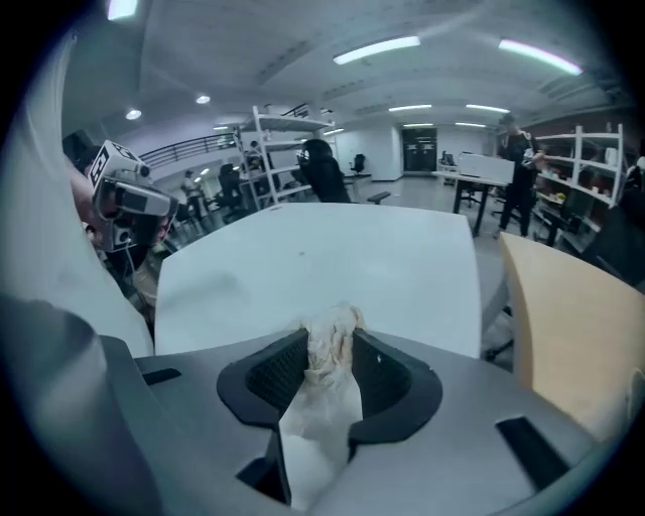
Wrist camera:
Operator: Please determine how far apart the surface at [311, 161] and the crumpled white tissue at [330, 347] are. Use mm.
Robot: About 1128 mm.
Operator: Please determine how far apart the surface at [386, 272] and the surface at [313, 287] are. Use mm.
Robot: About 96 mm.
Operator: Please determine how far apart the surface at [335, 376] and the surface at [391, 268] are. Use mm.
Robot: About 149 mm.
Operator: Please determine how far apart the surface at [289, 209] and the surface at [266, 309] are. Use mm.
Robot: About 509 mm.
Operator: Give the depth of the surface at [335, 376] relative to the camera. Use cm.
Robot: The camera is 9.3 cm from the surface at [335, 376].
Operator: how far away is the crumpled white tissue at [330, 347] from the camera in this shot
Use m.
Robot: It's about 0.099 m away.
